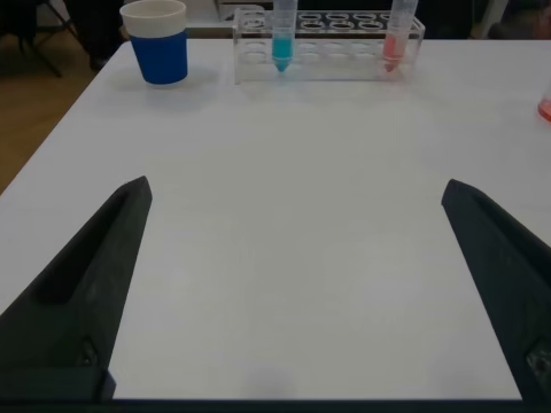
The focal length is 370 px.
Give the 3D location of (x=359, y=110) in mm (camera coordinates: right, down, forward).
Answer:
(101, -115, 445)

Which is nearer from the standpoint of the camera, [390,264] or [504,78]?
[390,264]

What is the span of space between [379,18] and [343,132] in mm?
216

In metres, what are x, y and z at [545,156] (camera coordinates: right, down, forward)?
(0.278, -0.051, 0.383)

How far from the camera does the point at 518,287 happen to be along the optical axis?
0.09 m

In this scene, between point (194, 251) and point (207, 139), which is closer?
point (194, 251)

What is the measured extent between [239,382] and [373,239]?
149 mm

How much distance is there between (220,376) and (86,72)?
2387mm

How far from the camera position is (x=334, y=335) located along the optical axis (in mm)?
235

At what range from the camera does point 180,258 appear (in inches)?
10.94

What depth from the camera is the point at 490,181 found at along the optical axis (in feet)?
1.15

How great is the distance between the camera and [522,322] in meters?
0.09

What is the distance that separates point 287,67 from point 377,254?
0.31m

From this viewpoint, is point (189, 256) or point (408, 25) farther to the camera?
point (408, 25)

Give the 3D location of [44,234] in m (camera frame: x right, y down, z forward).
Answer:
(-0.186, 0.023, 0.292)

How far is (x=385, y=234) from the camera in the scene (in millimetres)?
300

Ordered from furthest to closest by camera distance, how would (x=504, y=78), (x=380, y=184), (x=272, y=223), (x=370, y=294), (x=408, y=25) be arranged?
(x=504, y=78), (x=408, y=25), (x=380, y=184), (x=272, y=223), (x=370, y=294)

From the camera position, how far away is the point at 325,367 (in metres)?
0.22

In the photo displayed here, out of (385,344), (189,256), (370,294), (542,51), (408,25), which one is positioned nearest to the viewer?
(385,344)

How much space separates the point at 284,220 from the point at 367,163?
0.12 m

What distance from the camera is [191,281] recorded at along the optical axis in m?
0.26

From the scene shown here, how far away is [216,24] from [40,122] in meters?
1.01

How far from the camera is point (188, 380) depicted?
0.21m
